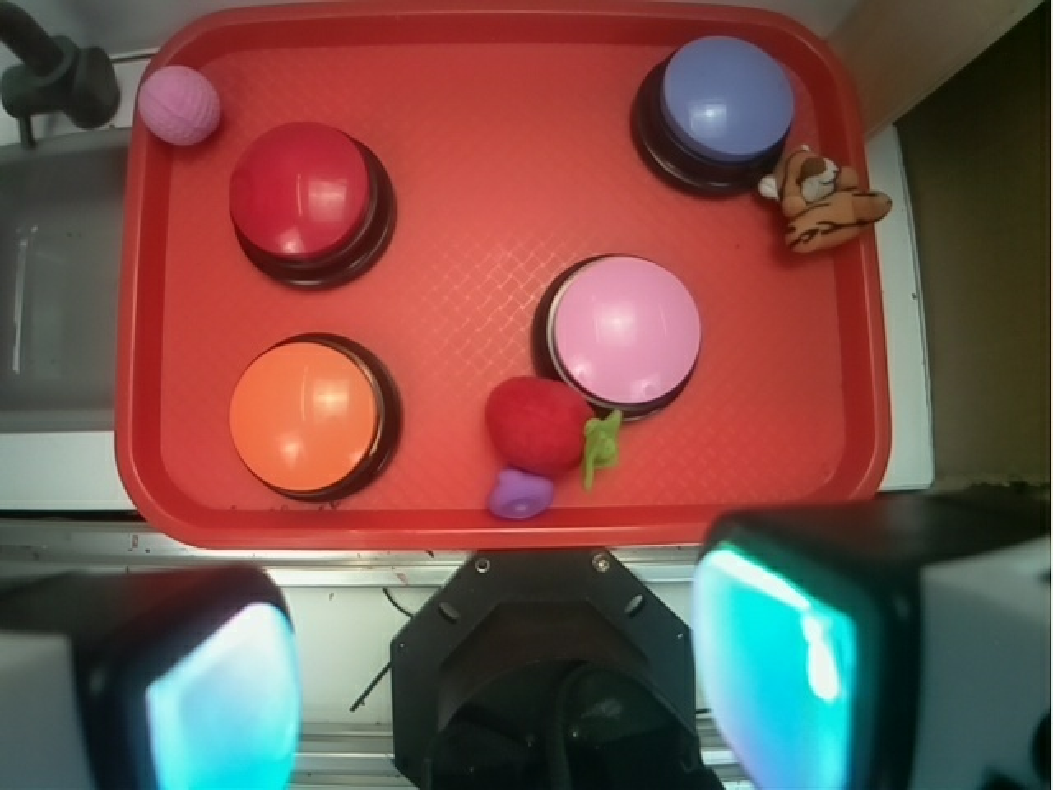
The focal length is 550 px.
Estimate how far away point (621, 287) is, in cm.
26.7
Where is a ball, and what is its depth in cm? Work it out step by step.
Pixel: (178, 106)
Edges: (150, 76), (210, 136)
Span in the image = sqrt((210 - 150)**2 + (136 - 76)**2) = 85 px
True span ~ 4.2 cm
Depth = focal length * true span / span in the image = 550 * 4.2 / 85 = 27.2 cm
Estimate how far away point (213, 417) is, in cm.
28.8
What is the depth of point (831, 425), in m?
0.291
